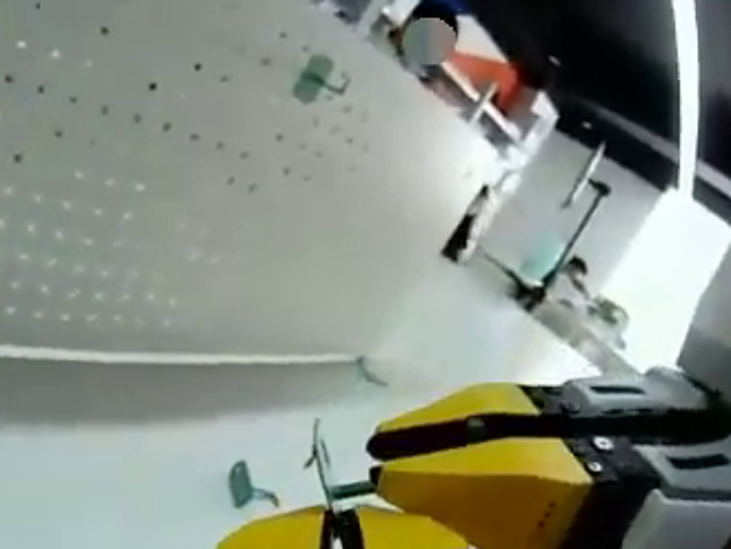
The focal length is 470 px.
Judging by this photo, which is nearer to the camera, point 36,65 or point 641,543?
point 641,543

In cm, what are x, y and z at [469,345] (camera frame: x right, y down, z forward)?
(25.3, 17.0, 111.3)

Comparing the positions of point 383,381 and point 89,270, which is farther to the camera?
point 383,381

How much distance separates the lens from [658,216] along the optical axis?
16.007ft

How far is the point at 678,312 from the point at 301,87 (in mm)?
5664

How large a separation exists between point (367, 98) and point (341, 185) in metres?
0.094

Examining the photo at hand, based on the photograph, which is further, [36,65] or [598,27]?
[598,27]

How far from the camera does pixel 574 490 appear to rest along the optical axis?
0.288 feet

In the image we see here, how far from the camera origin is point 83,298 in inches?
13.83

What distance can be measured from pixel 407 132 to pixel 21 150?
37.8 centimetres

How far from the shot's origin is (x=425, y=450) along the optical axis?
4.44 inches

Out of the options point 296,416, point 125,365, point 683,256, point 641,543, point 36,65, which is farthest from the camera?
point 683,256

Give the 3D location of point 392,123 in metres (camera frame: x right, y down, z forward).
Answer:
(0.029, -0.156, 0.473)

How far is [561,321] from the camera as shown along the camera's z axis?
3336 mm

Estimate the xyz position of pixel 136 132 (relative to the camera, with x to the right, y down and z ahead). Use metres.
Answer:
(-0.166, -0.106, 0.306)

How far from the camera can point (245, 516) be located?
339mm

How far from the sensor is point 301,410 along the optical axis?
1.714ft

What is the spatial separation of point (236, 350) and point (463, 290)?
1.263 meters

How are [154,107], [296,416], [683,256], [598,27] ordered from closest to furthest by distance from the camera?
[154,107] → [296,416] → [598,27] → [683,256]

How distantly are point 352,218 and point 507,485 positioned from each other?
445 mm

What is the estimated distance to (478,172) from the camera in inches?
25.07

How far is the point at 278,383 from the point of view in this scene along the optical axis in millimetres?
547

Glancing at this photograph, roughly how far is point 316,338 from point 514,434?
0.508 metres
